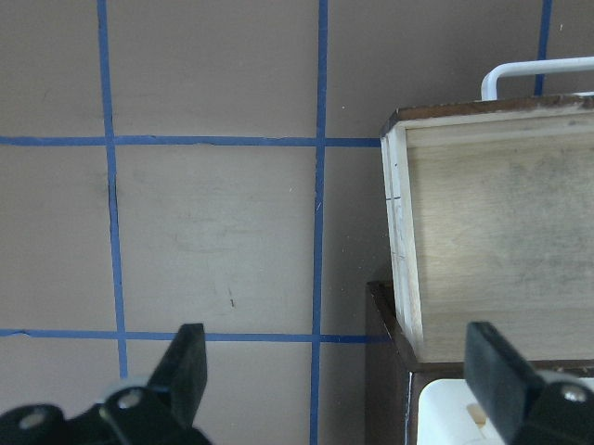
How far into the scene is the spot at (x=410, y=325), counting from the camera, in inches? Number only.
14.2
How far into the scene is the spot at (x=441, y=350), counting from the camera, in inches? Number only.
15.4
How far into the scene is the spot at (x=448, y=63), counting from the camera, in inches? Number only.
18.8
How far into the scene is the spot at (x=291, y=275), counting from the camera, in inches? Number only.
20.4
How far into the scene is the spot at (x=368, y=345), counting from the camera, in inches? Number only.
19.7
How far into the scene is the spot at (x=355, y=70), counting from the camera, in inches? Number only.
18.8
